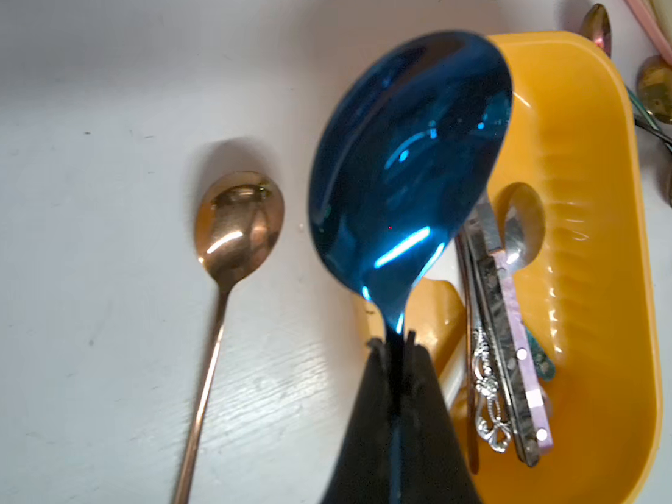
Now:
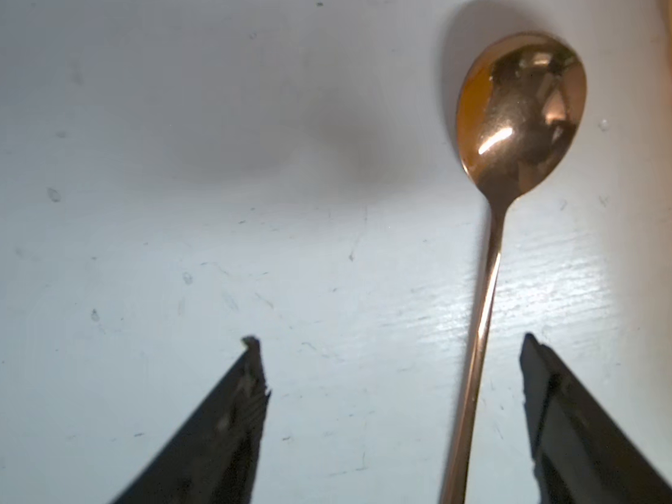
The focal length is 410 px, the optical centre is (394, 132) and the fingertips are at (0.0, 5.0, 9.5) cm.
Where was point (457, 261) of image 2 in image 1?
[189, 334]
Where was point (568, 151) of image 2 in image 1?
[273, 250]
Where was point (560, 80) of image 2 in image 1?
[261, 205]
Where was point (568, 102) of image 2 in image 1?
[268, 219]
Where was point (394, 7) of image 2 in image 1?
[153, 141]
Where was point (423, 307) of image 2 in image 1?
[156, 378]
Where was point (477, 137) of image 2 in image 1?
[208, 240]
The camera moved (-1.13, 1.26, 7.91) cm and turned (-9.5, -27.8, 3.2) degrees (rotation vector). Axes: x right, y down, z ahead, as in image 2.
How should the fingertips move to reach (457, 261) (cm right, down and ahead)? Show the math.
Same point in image 1: (189, 334)
Lens distortion: small
With the camera's turn undone = (189, 334) rotated by (9.5, 27.8, -3.2) degrees = (416, 244)
Shift in x = 416 − 457 = -41 px
Pixels from centre = 416 − 394 = 22 px
Depth = (focal length × move right − pixels from centre × move ahead) / shift = (410 × (-1.13) − 22 × 7.91) / (-41) = (-463.3 − 174.02) / (-41) = -637.32 / (-41) = 15.5 cm
Right of the camera ≈ 2.4 cm
Down from the camera ≈ 4.5 cm
Offset = (right, down, depth) − fingertips = (2.4, 4.5, 15.5) − (0.0, 5.0, 9.5) = (2.4, -0.5, 6.0) cm
Between the fingers? no
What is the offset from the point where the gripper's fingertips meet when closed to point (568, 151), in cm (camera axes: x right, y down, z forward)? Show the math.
Same point in image 1: (273, 250)
Lens distortion: small
With the camera's turn undone = (273, 250) rotated by (9.5, 27.8, -3.2) degrees = (482, 177)
Shift in x = 482 − 568 = -86 px
Pixels from centre = 482 − 394 = 88 px
Depth = (focal length × move right − pixels from centre × move ahead) / shift = (410 × (-1.13) − 88 × 7.91) / (-86) = (-463.3 − 696.08) / (-86) = -1159.38 / (-86) = 13.5 cm
Right of the camera = (x − centre x) × depth / focal length = (568 − 394) × 13.5 / 410 = 5.7 cm
Down from the camera = (y − centre y) × depth / focal length = (151 − 132) × 13.5 / 410 = 0.6 cm
Offset = (right, down, depth) − fingertips = (5.7, 0.6, 13.5) − (0.0, 5.0, 9.5) = (5.7, -4.4, 4.0) cm
Between the fingers? no
